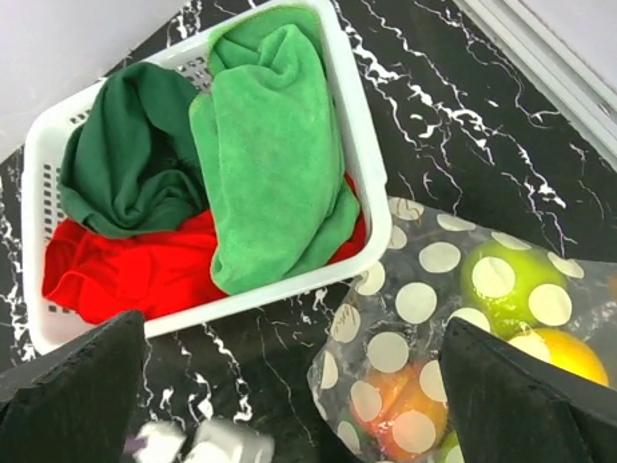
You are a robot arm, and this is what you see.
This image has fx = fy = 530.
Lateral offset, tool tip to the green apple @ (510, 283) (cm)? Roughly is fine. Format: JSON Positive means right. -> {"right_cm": 15}
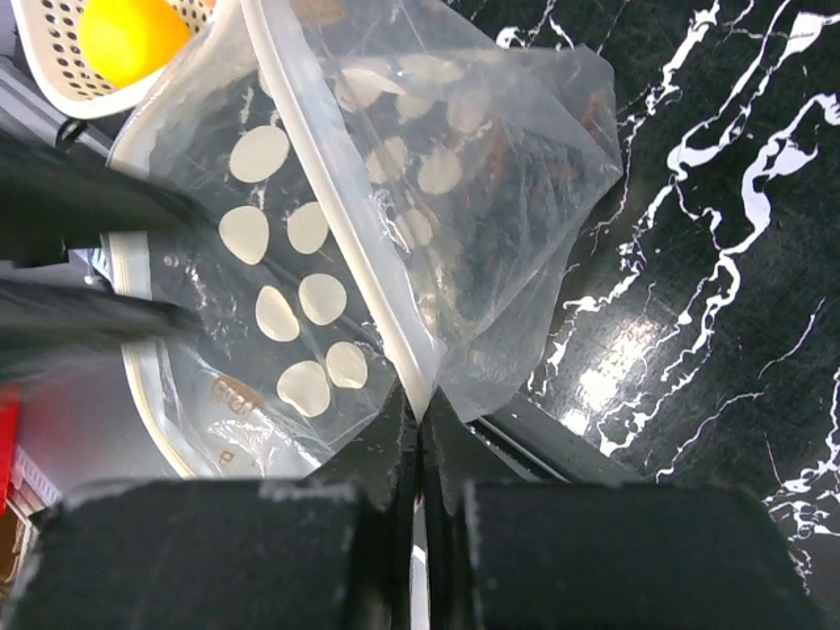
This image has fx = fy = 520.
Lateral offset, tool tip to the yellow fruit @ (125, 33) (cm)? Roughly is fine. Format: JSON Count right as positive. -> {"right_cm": -22}
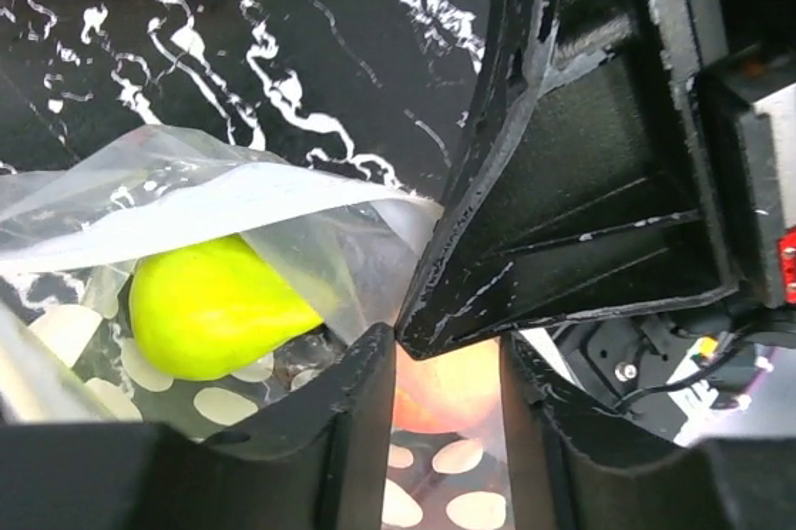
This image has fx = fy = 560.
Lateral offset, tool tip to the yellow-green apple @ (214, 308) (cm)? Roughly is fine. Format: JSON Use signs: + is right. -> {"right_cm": -10}
